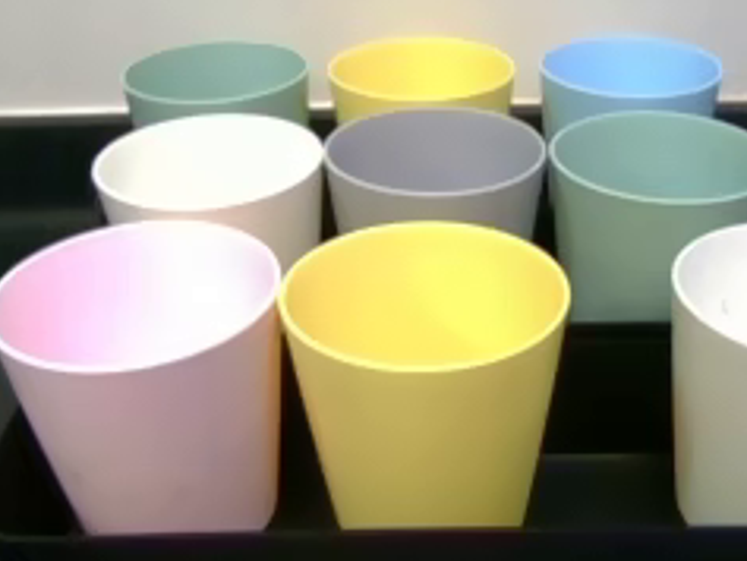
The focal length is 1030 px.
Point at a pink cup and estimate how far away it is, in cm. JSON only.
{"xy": [133, 313], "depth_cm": 29.0}
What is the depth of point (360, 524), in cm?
27.2
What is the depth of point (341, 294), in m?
0.283
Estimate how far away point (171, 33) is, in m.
0.457
